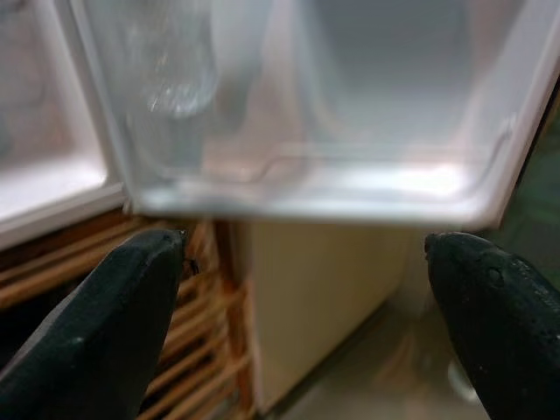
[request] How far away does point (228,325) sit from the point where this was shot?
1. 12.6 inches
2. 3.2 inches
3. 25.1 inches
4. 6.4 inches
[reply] 3. 25.1 inches
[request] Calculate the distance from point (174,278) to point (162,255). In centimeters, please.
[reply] 1.0 centimeters
